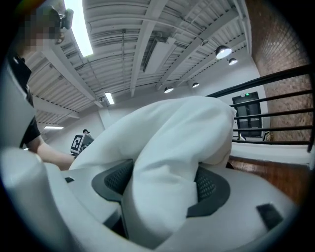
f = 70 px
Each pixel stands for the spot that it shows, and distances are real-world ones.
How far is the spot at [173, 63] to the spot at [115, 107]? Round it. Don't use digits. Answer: four hundred one centimetres
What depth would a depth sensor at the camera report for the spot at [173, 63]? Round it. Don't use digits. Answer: two hundred eighty-nine centimetres
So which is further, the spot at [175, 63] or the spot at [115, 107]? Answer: the spot at [115, 107]
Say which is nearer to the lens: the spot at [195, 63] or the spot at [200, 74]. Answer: the spot at [195, 63]
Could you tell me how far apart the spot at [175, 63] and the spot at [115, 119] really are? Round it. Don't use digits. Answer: four hundred thirty-nine centimetres
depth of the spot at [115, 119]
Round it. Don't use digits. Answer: four hundred twelve centimetres
